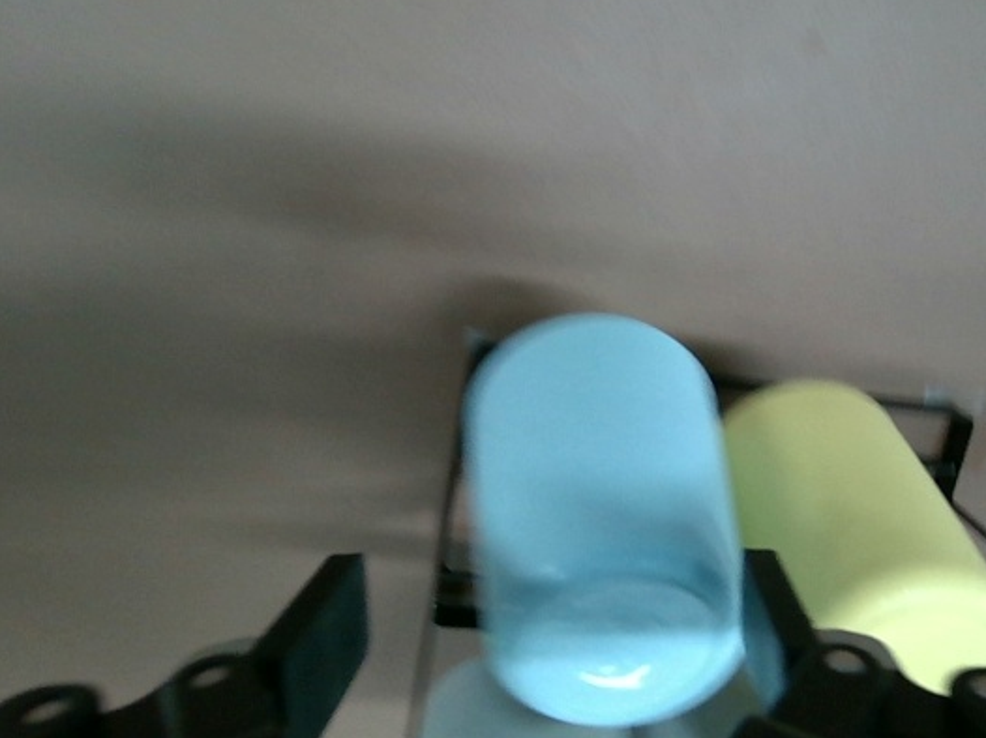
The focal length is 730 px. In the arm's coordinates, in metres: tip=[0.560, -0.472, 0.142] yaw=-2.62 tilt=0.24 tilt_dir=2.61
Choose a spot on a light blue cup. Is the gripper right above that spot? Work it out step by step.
Light blue cup: at (610, 553)
Going straight down, the gripper lands at: (556, 572)
Offset right in the picture ≈ 0.012 m
Offset up in the picture ≈ 0.009 m
Picture right, in the arm's axes = (cos(yaw), sin(yaw)) = (cos(-2.62), sin(-2.62)) = (-0.867, -0.498)
Picture up, in the arm's axes = (-sin(yaw), cos(yaw)) = (0.498, -0.867)
Move = offset right × picture right + offset up × picture up = 0.012 × (-0.867, -0.498) + 0.009 × (0.498, -0.867) = (-0.006, -0.014) m
New position = tip + move = (0.560, -0.472) + (-0.006, -0.014) = (0.554, -0.486) m
Length of the move = √((-0.006)² + (-0.014)²) = 0.015 m
Lined up (within 0.02 m)? 0.015 < 0.02, so yes
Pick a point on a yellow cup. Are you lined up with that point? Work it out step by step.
Yellow cup: at (835, 495)
Going straight down, the gripper lands at: (556, 572)
Offset right in the picture ≈ 0.077 m
Offset up in the picture ≈ -0.002 m
Picture right, in the arm's axes = (cos(yaw), sin(yaw)) = (cos(-2.62), sin(-2.62)) = (-0.867, -0.498)
Picture up, in the arm's axes = (-sin(yaw), cos(yaw)) = (0.498, -0.867)
Move = offset right × picture right + offset up × picture up = 0.077 × (-0.867, -0.498) + (-0.002) × (0.498, -0.867) = (-0.068, -0.037) m
New position = tip + move = (0.560, -0.472) + (-0.068, -0.037) = (0.492, -0.509) m
Length of the move = √((-0.068)² + (-0.037)²) = 0.077 m
Lined up (within 0.02 m)? 0.077 ≥ 0.02, so no
